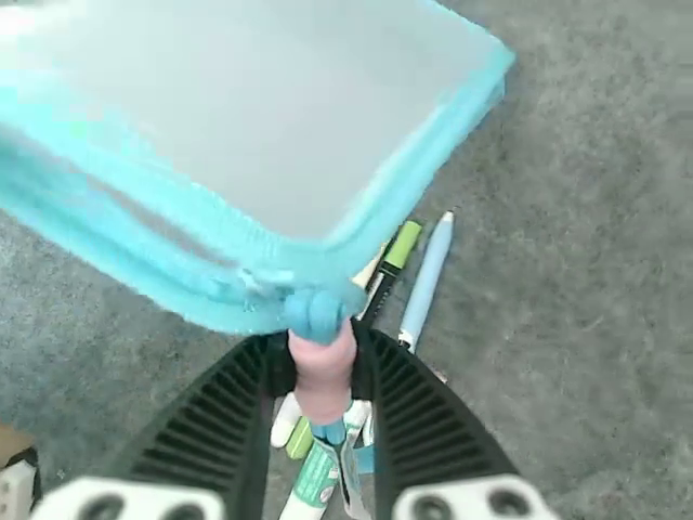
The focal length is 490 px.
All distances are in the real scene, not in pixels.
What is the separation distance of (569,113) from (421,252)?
0.370 feet

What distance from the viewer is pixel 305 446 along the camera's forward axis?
25.4 centimetres

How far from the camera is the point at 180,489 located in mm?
76

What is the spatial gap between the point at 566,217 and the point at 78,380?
0.919 ft

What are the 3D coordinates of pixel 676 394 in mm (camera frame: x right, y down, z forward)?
(177, 75, 272)

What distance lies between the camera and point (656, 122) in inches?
10.77

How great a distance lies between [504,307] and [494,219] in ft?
0.16

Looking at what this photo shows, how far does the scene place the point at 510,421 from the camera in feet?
0.88

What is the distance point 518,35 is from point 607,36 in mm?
51

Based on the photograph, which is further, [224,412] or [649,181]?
[649,181]

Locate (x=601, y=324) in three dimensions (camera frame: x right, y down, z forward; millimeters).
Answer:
(135, 35, 271)

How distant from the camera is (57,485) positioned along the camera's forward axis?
10.30 inches

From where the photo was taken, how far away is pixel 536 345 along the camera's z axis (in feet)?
0.88

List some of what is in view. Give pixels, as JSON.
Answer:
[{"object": "translucent turquoise-trimmed zip pouch", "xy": [250, 130]}]

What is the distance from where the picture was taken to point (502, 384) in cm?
26.8

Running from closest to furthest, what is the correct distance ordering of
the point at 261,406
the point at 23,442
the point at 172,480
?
the point at 172,480 < the point at 261,406 < the point at 23,442

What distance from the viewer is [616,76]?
0.27 meters

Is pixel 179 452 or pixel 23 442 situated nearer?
pixel 179 452
